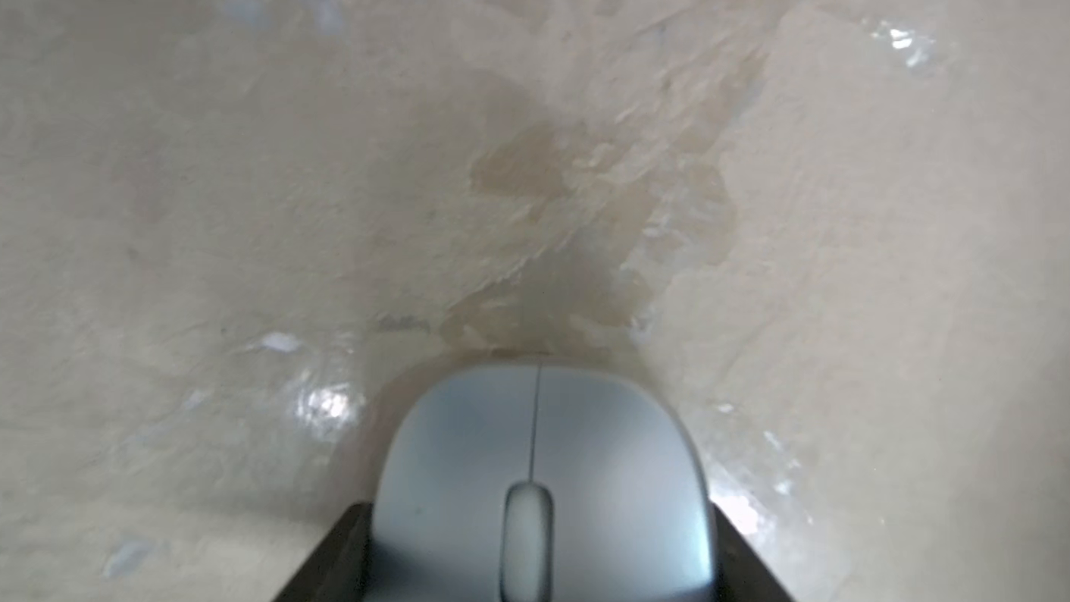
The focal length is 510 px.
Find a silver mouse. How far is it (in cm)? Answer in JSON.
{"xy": [537, 596], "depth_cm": 7.0}
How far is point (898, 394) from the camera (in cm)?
10.6
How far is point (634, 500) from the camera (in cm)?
7.3
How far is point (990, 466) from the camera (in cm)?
11.2
